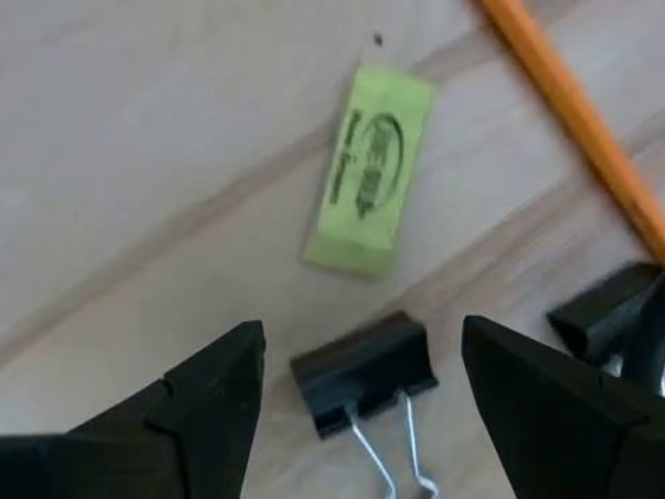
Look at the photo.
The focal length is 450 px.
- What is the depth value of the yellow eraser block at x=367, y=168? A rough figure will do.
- 107 mm.
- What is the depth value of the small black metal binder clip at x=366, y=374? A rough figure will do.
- 107 mm.
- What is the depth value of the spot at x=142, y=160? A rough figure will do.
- 99 mm.
